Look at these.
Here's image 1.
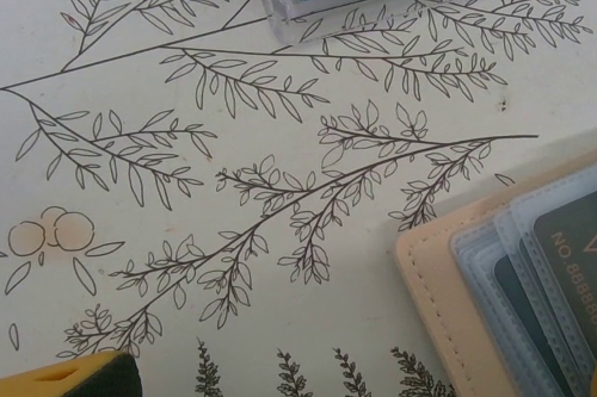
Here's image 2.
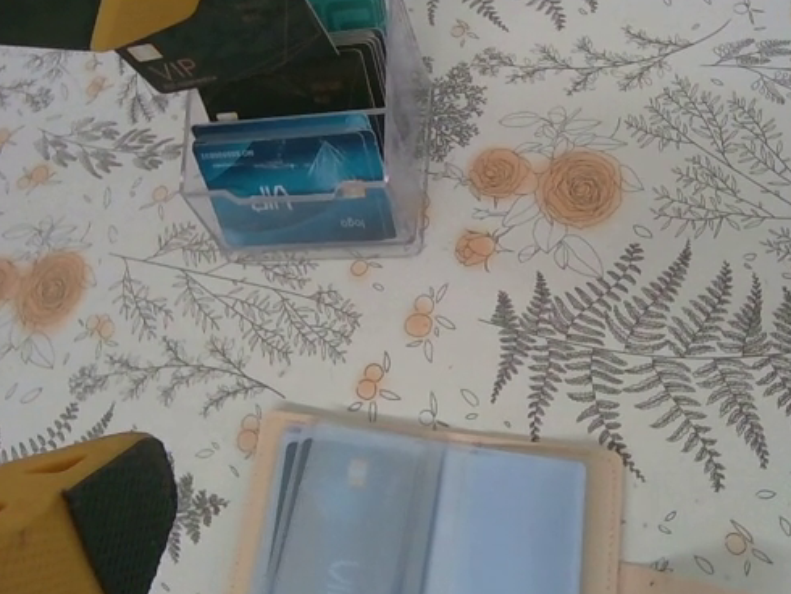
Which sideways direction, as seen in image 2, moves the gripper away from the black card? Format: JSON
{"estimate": "right"}
